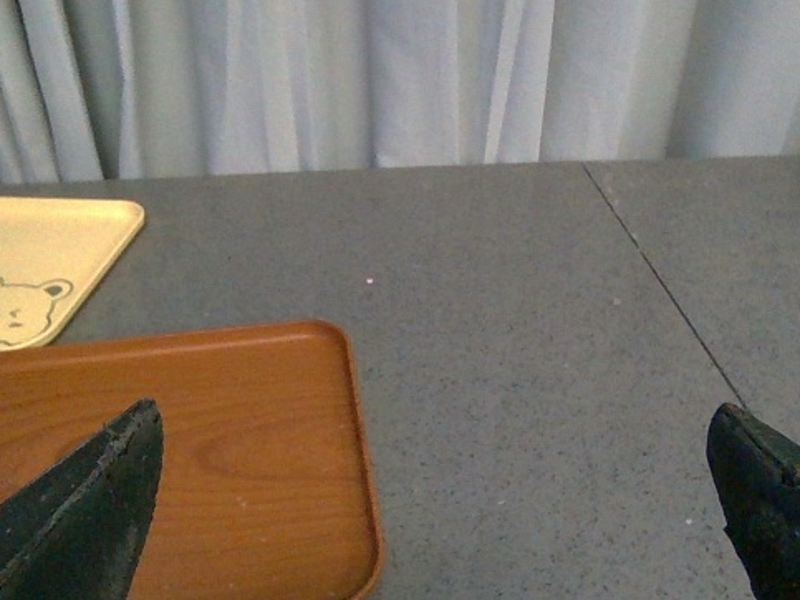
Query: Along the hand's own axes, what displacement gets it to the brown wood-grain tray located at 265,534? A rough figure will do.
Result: Roughly 7 centimetres to the left, 22 centimetres down and 16 centimetres forward.
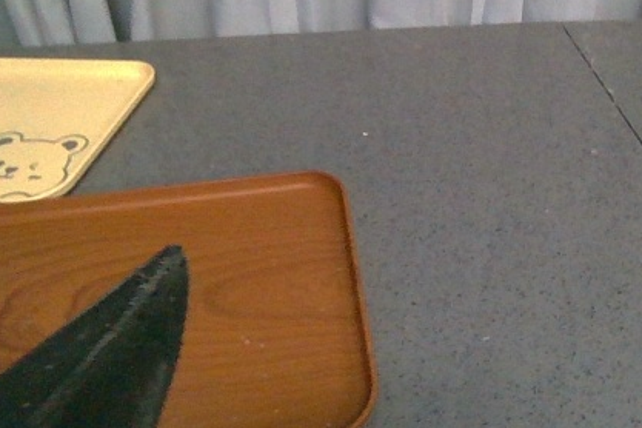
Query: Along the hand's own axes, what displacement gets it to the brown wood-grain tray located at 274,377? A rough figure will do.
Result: Roughly 7 centimetres to the left, 23 centimetres down and 15 centimetres forward.
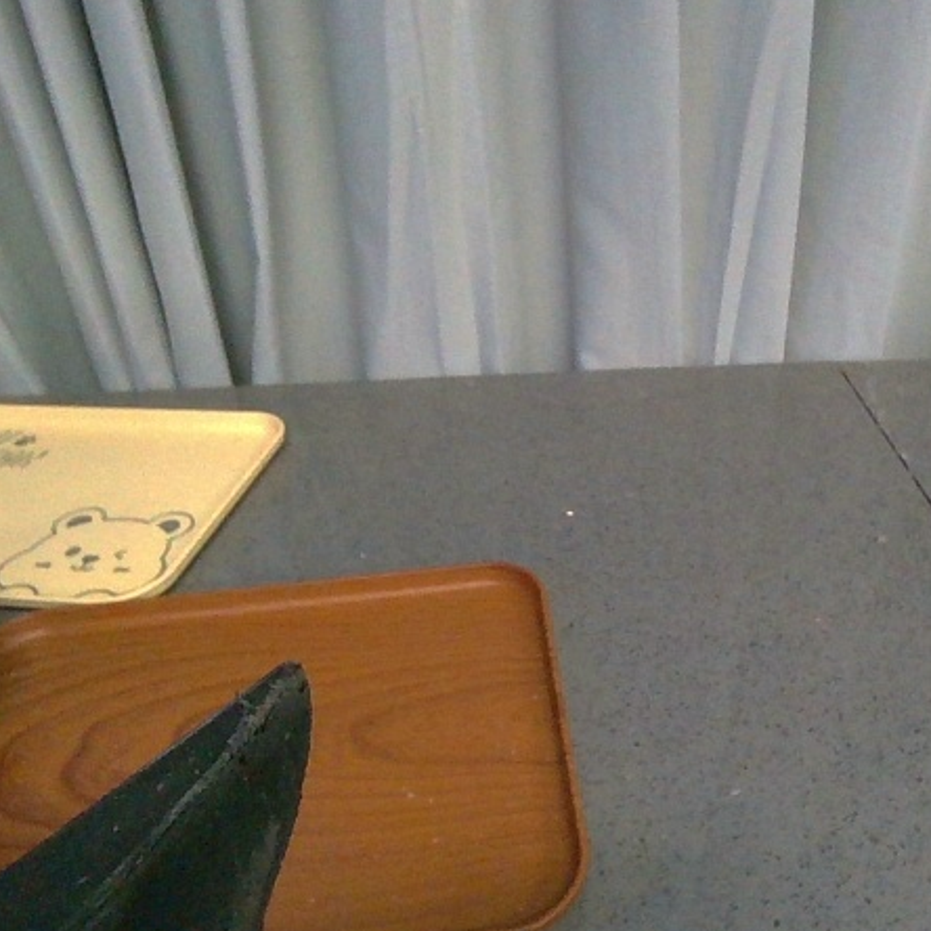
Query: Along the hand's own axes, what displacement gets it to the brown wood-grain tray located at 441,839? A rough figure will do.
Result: Roughly 7 centimetres to the left, 23 centimetres down and 15 centimetres forward.
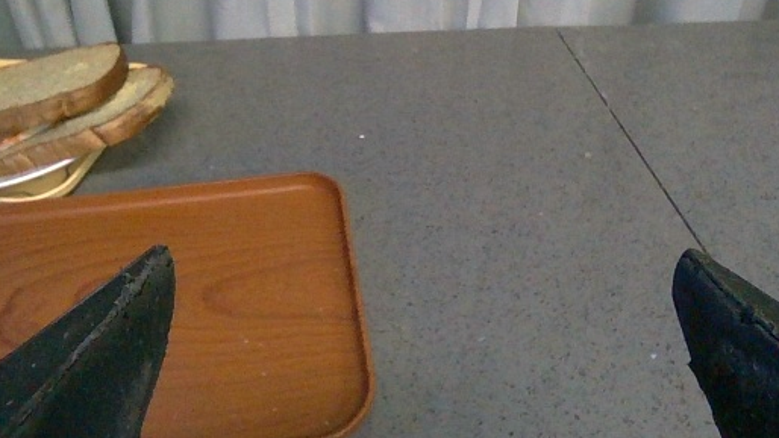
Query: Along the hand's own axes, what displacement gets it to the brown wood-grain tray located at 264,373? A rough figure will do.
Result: Roughly 7 centimetres to the left, 22 centimetres down and 15 centimetres forward.
